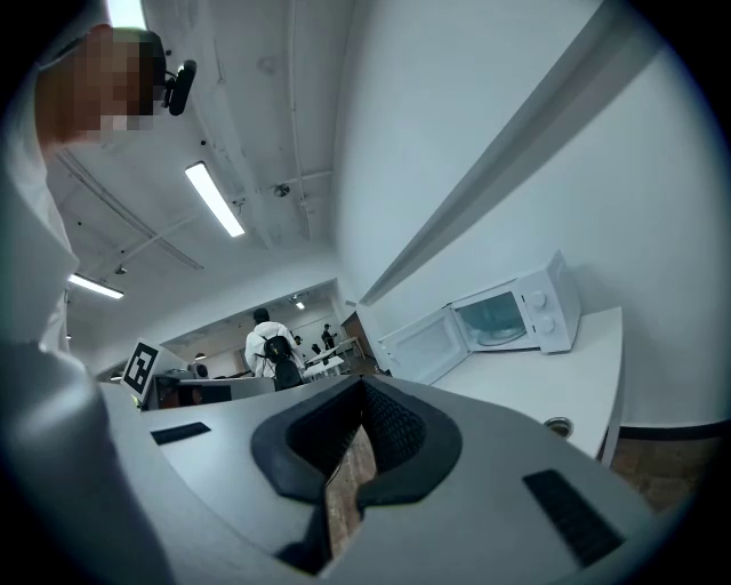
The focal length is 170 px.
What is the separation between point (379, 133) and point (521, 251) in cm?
118.4

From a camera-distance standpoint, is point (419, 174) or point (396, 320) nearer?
point (419, 174)

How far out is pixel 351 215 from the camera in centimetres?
206.0

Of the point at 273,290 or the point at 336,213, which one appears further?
the point at 273,290

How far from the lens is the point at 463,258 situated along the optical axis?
992 millimetres

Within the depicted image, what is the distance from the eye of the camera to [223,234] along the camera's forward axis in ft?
8.160

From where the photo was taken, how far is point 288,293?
3.195 m

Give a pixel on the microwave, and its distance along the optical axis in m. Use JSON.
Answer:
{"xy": [512, 313], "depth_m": 0.681}

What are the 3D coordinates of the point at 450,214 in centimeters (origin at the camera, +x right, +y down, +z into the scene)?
(51.3, -46.1, 93.2)

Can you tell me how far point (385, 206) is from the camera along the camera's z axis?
1312mm

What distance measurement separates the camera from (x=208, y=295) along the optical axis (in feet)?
9.165

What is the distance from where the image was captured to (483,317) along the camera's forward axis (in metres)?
0.784

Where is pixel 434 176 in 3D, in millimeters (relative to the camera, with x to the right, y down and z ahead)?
(361, -597, 772)

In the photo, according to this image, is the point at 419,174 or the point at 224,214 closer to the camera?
the point at 419,174

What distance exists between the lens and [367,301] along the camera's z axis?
3.134 m

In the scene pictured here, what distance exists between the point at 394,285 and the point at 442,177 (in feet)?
4.556

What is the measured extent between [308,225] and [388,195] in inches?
90.42

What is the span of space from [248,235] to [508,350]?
3.774 metres
